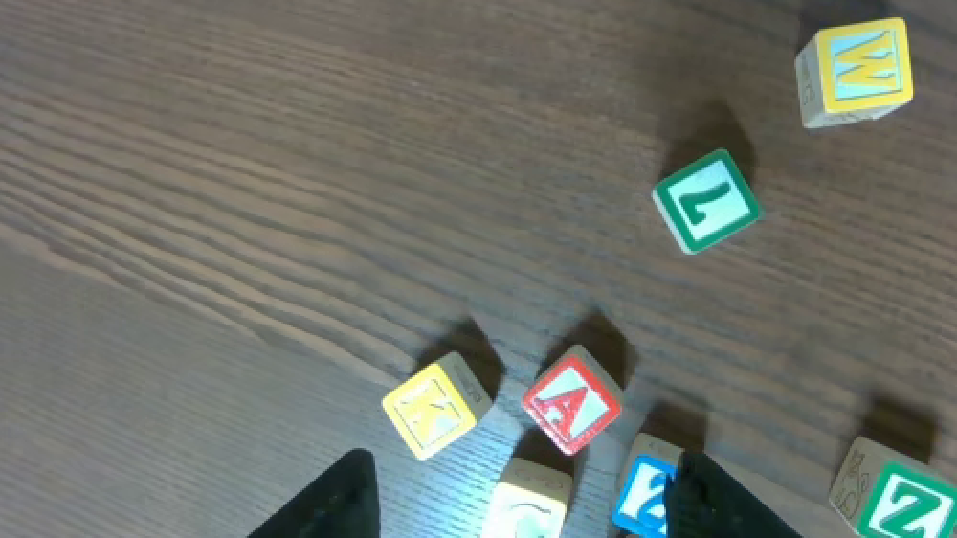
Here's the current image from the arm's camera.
Input: How far in front of the tool tip does the wooden cube at 527,508 sit along the gripper's axis, ignoring sideways offset (millimetres)? Answer in a sentence.
Output: In the pointing direction, the distance still to close between the jaws and the wooden cube at 527,508 is 107 mm.
Input: gripper to the block at 854,71 move?? left right up down fwd back
Report lengths in millimetres. Answer in a sentence.
Output: Relative to the jaws and in their own frame, the block at 854,71 is 120 mm right, 38 mm up and 158 mm forward.
Input: Is the yellow-faced cube at 439,403 less than 200 mm away from the gripper tips or not? (yes/no)
Output: yes
Input: What is the two-direction offset between the gripper axis and the wooden cube at 527,508 (millimetres)? Answer in a sentence.
Output: For the TCP to aim directly at the wooden cube at 527,508, the required in-plane correction is 4 mm right and 120 mm down.
